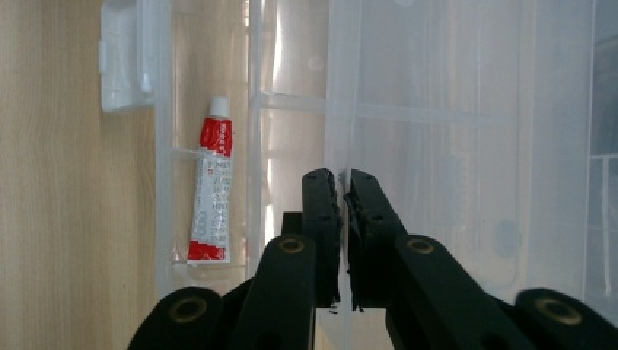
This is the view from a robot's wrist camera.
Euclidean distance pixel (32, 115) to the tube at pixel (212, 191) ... 0.133 metres
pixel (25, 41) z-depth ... 0.219 metres
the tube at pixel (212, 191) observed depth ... 0.250 metres
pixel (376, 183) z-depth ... 0.098 metres
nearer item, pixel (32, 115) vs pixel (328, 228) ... pixel (328, 228)
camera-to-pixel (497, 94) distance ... 0.225 metres
